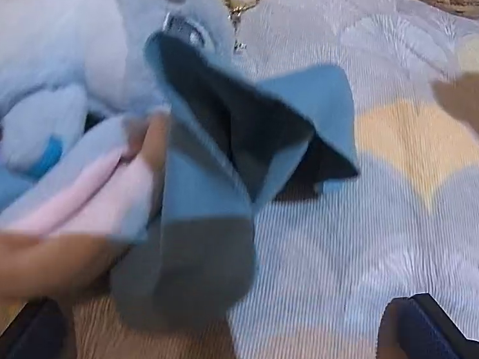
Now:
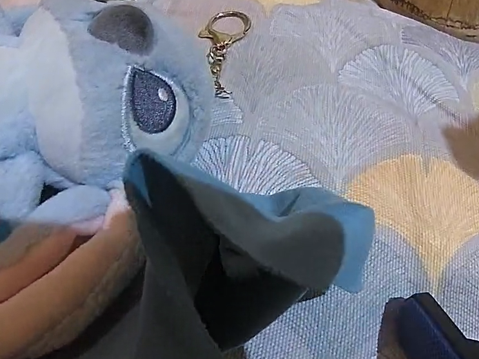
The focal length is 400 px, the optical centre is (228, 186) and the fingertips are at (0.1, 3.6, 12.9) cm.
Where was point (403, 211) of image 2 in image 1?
[396, 145]
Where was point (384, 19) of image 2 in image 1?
out of view
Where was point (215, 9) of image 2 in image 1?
out of view
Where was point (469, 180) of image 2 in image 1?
[455, 123]
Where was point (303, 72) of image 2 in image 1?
[309, 34]
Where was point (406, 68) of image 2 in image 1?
[400, 33]
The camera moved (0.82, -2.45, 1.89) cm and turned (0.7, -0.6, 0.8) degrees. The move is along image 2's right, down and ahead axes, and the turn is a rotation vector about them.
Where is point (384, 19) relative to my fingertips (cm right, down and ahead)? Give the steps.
Same point in image 1: out of view, so can't triangulate
Estimated depth ≈ 18.2 cm
Right of the camera ≈ 8.1 cm
Down from the camera ≈ -8.7 cm
Offset = (right, down, depth) - fingertips = (8.1, -8.7, 18.2) - (0.1, 3.6, 12.9) = (8.0, -12.3, 5.3) cm
Between the fingers? no
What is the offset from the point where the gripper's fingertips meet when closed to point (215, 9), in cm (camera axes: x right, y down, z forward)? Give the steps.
Same point in image 1: out of view, so can't triangulate
Estimated depth ≈ 19.8 cm
Right of the camera ≈ -0.7 cm
Down from the camera ≈ -9.4 cm
Offset = (right, down, depth) - fingertips = (-0.7, -9.4, 19.8) - (0.1, 3.6, 12.9) = (-0.8, -13.0, 6.9) cm
Between the fingers? no
